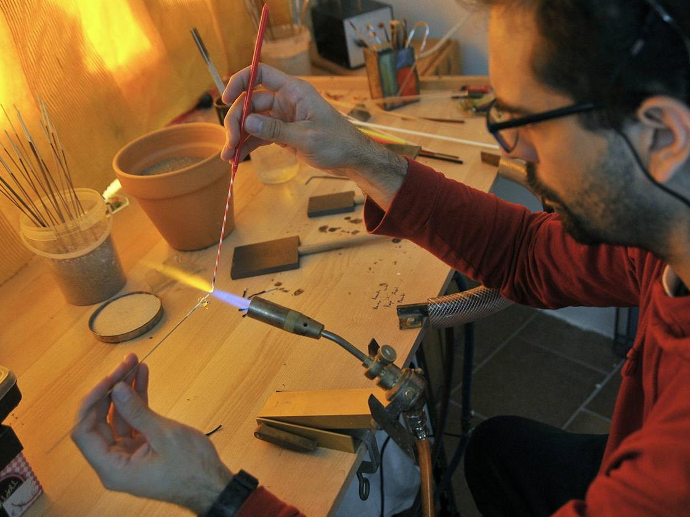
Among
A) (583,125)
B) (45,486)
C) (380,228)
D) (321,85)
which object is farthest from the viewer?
(321,85)

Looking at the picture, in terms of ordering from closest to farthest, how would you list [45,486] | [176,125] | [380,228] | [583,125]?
[583,125]
[45,486]
[380,228]
[176,125]

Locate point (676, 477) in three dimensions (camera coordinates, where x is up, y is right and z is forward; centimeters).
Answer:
(-23, 34, 68)

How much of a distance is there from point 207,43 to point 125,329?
3.52ft

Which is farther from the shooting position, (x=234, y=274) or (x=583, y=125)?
(x=234, y=274)

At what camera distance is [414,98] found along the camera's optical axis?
71.7 inches

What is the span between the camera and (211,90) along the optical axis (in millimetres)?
1983

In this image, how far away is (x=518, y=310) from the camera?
2487mm

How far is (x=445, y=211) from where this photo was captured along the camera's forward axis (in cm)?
117

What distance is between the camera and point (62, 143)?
4.97 feet

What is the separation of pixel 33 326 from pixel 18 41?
58 centimetres

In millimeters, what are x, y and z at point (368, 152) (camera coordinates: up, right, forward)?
(186, 41, 1165)

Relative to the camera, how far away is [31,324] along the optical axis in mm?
1279

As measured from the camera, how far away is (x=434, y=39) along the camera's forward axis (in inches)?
85.9

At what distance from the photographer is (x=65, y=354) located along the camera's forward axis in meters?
1.19

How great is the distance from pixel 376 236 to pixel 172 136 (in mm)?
509

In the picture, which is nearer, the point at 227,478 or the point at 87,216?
the point at 227,478

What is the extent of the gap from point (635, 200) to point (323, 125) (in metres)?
0.55

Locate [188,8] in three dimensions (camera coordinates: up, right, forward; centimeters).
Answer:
(69, -44, 184)

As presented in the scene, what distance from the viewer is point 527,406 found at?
2108 mm

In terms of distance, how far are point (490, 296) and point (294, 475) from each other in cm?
46

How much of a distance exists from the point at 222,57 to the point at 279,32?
0.63 feet

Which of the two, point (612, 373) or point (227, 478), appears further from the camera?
point (612, 373)
